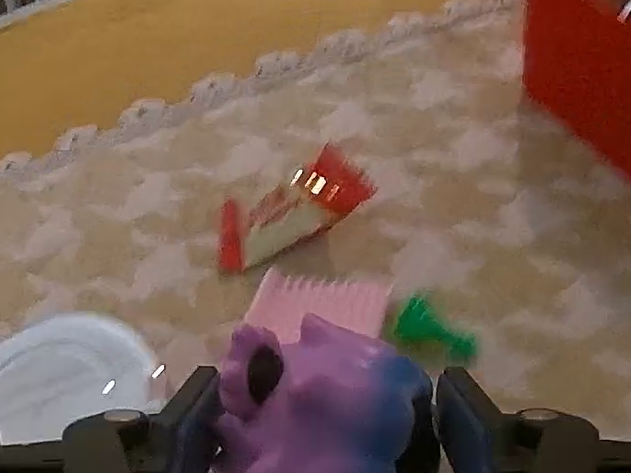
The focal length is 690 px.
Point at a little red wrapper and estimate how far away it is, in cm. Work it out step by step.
Location: (324, 191)
Opposite edges: (219, 245), (359, 168)
Size in pixels = √((359 − 219)² + (245 − 168)²) = 160 px
Actual size ≈ 5.7 cm
Distance = focal length × actual size / size in pixels = 690 × 5.7 / 160 = 24.6 cm
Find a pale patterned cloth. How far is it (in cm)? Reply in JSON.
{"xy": [595, 308], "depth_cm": 21.1}
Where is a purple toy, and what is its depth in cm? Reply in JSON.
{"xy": [329, 457], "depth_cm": 11.8}
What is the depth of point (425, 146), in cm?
27.8
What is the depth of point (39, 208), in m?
0.28
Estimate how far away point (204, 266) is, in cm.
24.4
